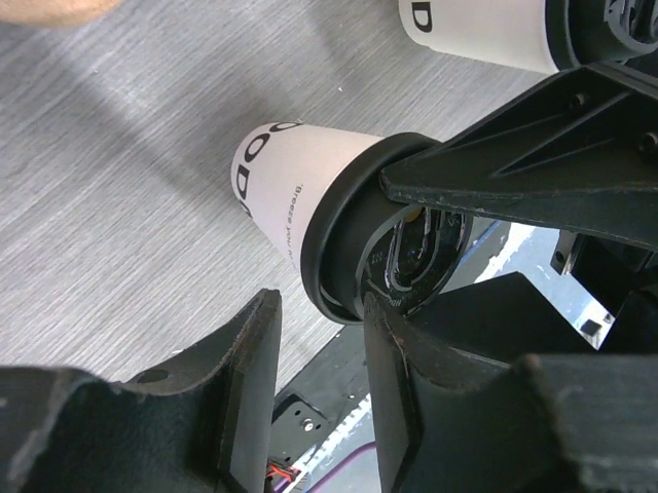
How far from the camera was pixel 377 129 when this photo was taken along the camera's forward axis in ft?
0.955

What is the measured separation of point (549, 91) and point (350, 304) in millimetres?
104

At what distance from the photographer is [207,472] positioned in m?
0.065

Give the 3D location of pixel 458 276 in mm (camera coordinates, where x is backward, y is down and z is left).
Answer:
(-426, 30, -135)

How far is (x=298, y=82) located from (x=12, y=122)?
0.144m

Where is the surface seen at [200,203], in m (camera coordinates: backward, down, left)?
(-0.238, -0.026, 0.076)

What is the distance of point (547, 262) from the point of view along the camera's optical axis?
1.788 feet

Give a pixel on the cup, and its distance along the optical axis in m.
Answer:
(293, 190), 0.164 m

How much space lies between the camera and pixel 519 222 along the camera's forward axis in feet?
0.410

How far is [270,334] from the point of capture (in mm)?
119

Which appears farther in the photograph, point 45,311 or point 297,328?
point 297,328

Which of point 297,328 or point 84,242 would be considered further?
point 297,328

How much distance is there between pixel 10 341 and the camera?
209 millimetres

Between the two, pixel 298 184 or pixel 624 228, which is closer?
pixel 624 228

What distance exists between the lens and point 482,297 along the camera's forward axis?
7.92 inches

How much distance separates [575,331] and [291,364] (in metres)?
0.221

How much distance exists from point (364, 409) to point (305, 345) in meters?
0.139

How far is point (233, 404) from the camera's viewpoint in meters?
0.073
